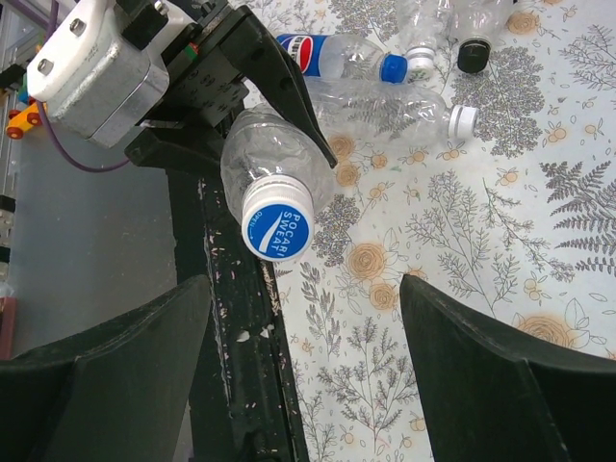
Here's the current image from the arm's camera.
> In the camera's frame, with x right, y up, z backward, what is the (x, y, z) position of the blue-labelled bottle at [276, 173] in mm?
(-14, 28, -173)
